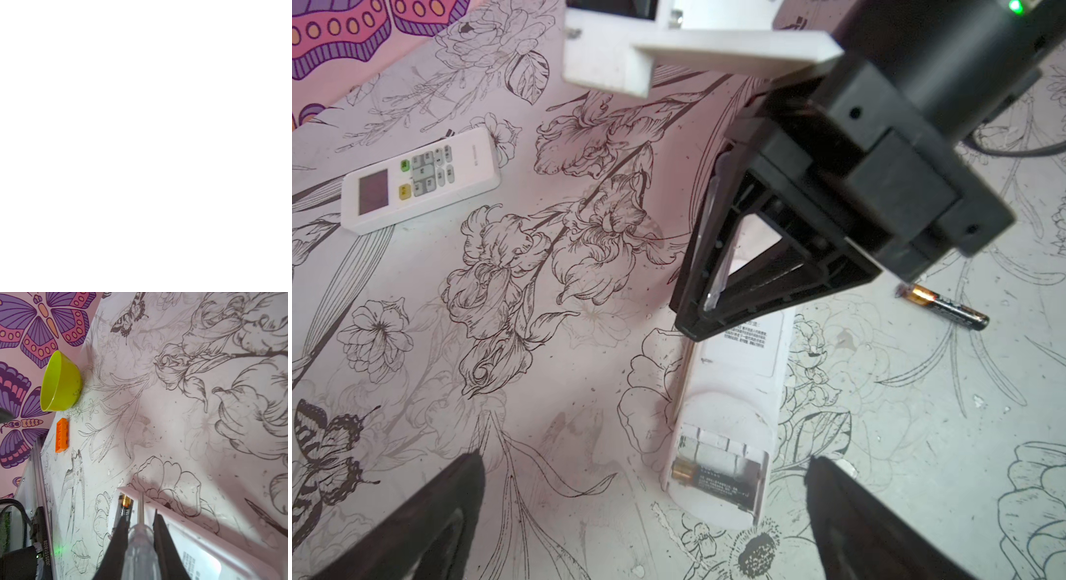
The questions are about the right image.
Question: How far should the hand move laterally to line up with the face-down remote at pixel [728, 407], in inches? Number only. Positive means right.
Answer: 2.0

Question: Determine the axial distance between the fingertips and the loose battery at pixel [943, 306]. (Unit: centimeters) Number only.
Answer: 11.3

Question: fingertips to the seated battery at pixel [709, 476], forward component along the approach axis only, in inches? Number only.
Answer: 2.2

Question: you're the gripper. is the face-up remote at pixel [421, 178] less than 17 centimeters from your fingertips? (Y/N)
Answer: N

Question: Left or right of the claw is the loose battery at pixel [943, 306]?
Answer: right

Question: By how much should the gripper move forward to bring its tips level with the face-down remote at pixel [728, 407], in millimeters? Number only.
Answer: 78

